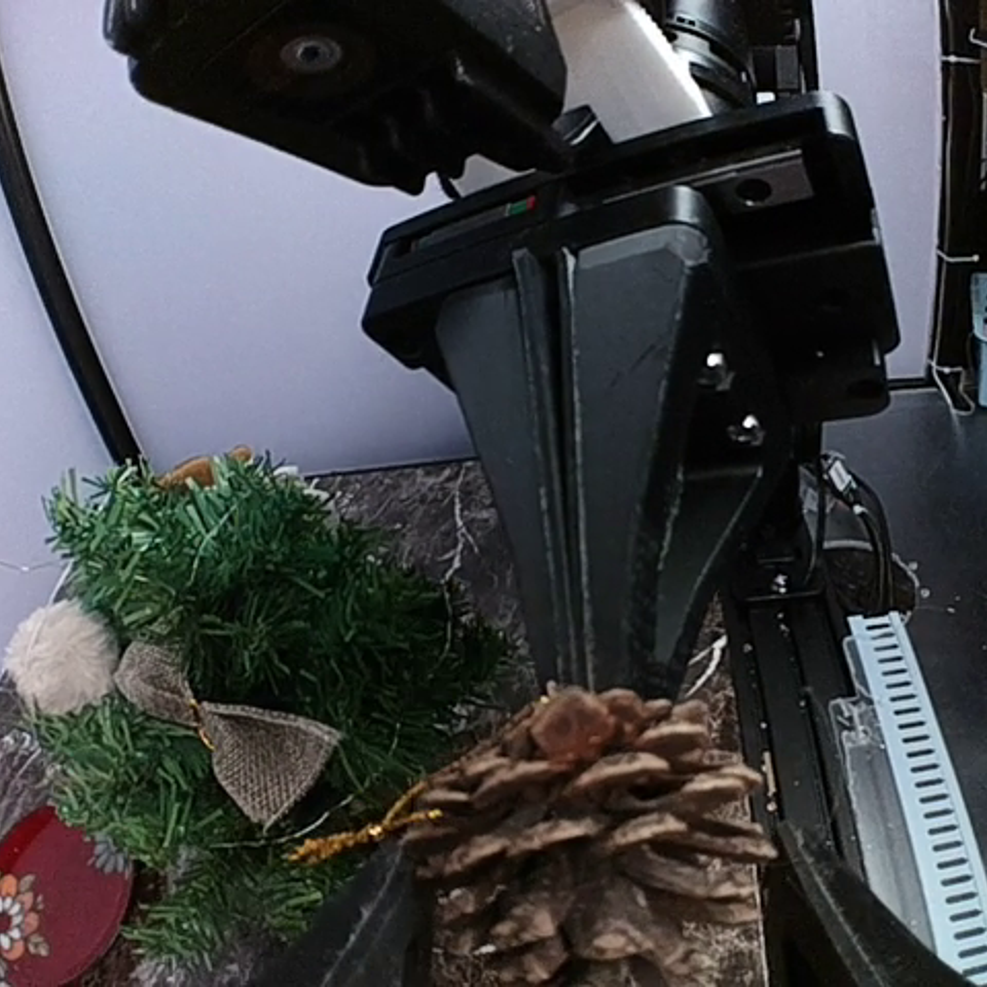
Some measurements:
<question>If the photo is flipped horizontally, on which side of the fuzzy beige ball would the brown pine cone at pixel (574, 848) appear: right or left? Return JSON.</question>
<answer>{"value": "left"}</answer>
<question>If only the right half of the picture were kept, would the fuzzy beige ball be cropped out? Return JSON.</question>
<answer>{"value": "yes"}</answer>
